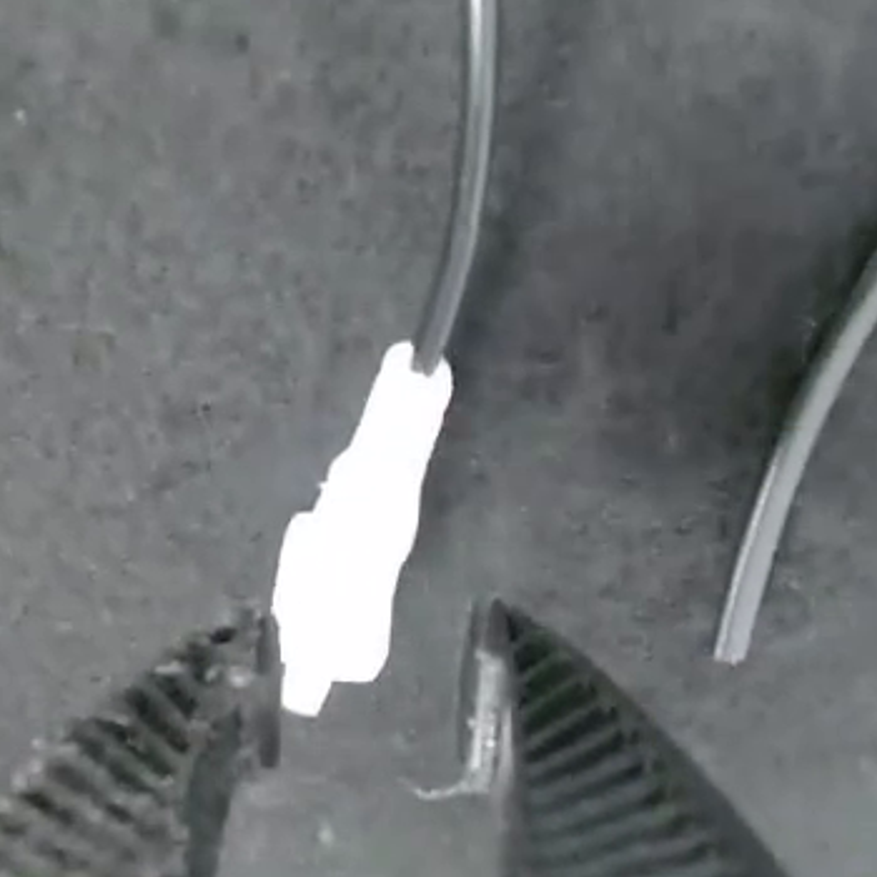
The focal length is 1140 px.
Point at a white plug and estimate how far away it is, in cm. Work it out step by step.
Location: (347, 550)
Edge pixels: (297, 515), (411, 543)
Apparent span = sqrt((411 - 297)^2 + (543 - 515)^2) = 117 px
True span: about 1.5 cm
Depth = focal length * true span / apparent span = 1140 * 1.5 / 117 = 14.6 cm
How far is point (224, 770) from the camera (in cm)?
11.1
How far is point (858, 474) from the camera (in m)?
0.14
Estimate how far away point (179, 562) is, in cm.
15.2
